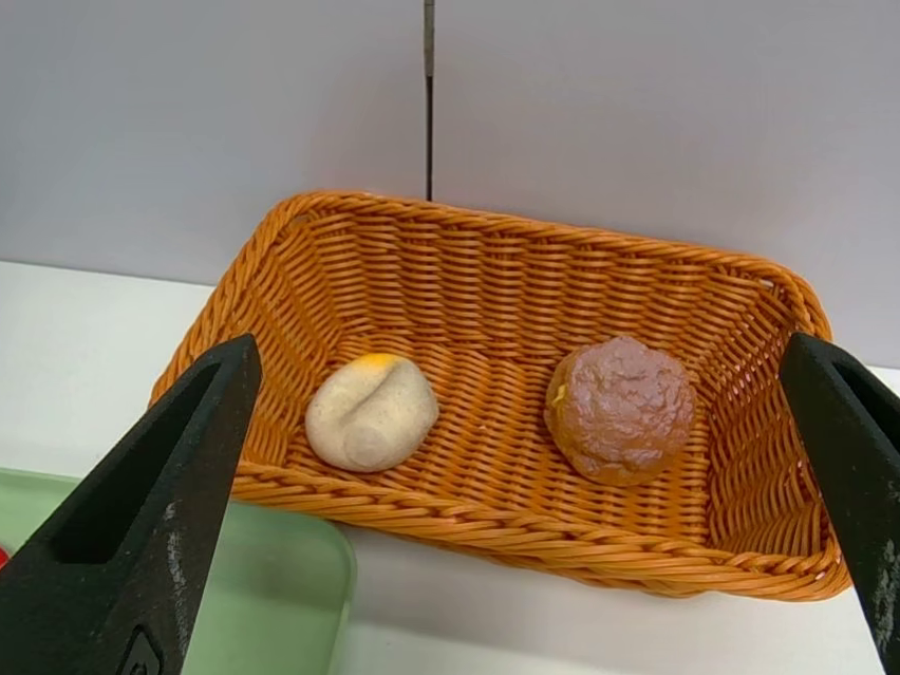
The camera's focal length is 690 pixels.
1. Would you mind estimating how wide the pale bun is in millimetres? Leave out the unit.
67
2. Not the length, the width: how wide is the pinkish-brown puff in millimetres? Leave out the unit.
73
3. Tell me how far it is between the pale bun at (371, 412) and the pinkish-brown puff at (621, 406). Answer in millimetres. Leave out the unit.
120
